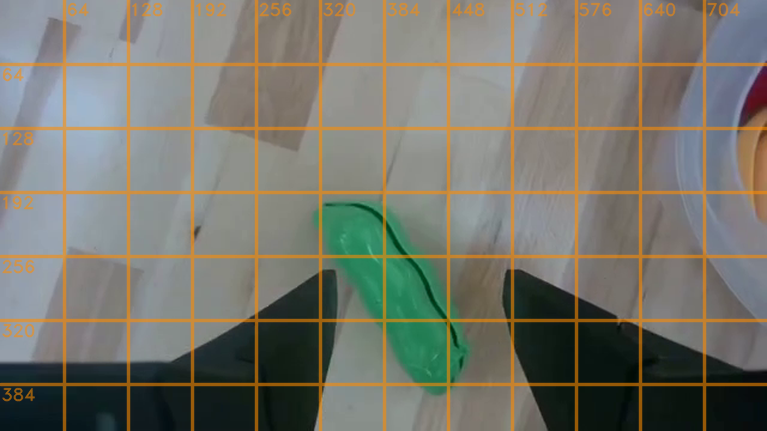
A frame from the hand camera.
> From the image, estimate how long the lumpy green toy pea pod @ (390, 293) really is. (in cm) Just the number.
8.4
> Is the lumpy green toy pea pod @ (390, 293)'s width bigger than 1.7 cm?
Yep.
